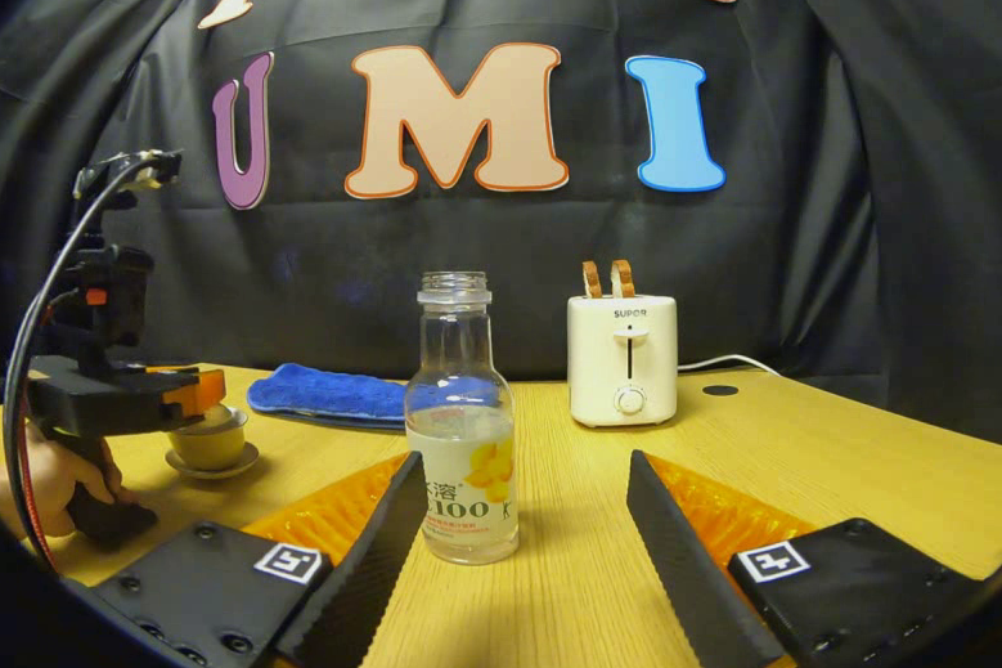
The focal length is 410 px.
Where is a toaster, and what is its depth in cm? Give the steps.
Position in the image: (623, 359)
Edges: (567, 344), (678, 344)
Span in pixels = 678 − 567 = 111 px
Real span ≈ 14.7 cm
Distance from the camera = focal length × real span ÷ span in pixels = 410 × 14.7 ÷ 111 = 54.3 cm
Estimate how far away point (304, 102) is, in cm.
69.2
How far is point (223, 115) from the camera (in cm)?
69.3
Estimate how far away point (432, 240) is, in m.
0.741
